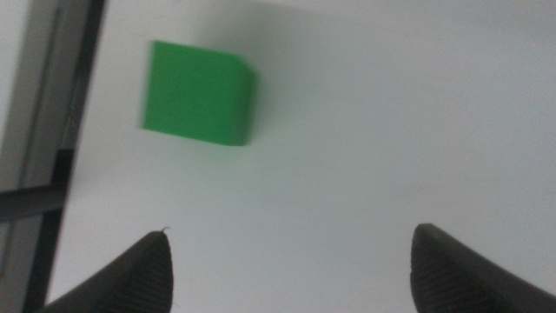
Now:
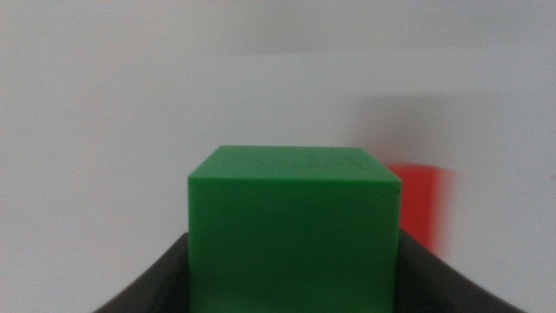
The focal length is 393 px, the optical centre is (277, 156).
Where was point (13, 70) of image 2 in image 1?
[526, 29]
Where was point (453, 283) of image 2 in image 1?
on the gripper
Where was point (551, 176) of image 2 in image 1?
out of view
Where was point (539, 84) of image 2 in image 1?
out of view
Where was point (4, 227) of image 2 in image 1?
[459, 181]
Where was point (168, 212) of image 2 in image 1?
out of view
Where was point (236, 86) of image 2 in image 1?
out of view
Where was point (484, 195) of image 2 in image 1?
out of view
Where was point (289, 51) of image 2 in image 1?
out of view
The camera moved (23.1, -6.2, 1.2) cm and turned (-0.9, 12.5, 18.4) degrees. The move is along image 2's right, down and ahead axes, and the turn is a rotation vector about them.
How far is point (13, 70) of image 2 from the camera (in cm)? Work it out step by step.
In image 1: (526, 29)
Lens distortion: small
Without the rotation = (526, 29) rotated by (0.9, -12.5, -18.4) degrees = (374, -19)
Shift in x = 374 − 13 = 361 px
Pixels from centre = 374 − 277 = 97 px
Depth = (focal length × move right − pixels from centre × move ahead) ÷ shift = (393 × 23.1 − 97 × 1.2) ÷ 361 = (9078.3 − 116.4) ÷ 361 = 8961.9 ÷ 361 = 24.8 cm
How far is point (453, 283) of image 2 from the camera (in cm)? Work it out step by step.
In image 1: it moves with the camera, so can't triangulate
Estimated depth ≈ 8.3 cm
